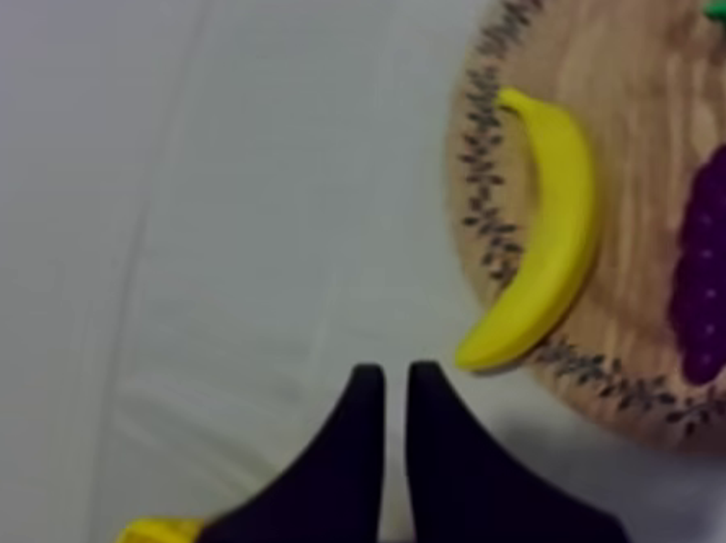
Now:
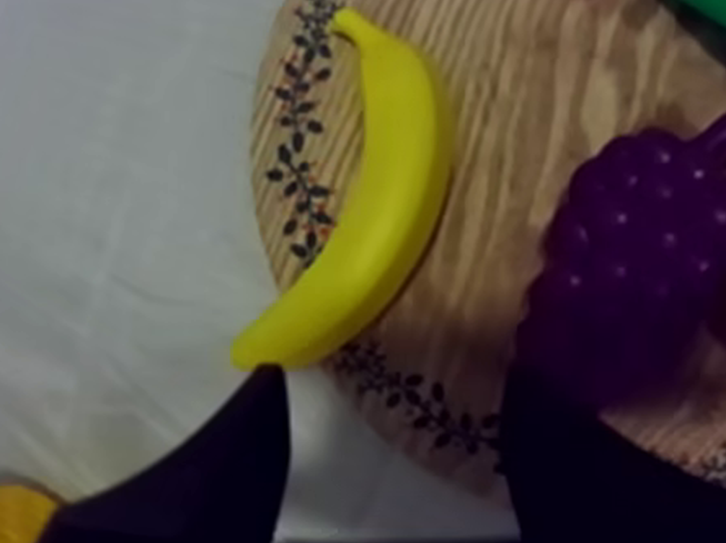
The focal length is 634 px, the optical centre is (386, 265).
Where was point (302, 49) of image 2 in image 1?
[475, 123]
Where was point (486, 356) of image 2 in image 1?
[651, 332]
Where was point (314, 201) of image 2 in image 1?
[503, 236]
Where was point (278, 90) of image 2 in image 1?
[461, 156]
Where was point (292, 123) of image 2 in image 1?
[477, 179]
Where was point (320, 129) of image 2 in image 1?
[501, 181]
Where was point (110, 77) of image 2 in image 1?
[310, 164]
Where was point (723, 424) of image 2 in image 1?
out of view
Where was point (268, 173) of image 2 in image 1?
[463, 220]
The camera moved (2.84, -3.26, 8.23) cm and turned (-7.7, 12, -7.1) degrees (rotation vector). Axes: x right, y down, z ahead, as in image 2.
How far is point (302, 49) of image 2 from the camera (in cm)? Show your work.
Match in image 1: (475, 123)
Lens distortion: too large to triangulate
Depth ~ 27.4 cm
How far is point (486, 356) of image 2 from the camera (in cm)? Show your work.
Match in image 1: (651, 332)
Lens distortion: too large to triangulate
Depth ~ 25.7 cm
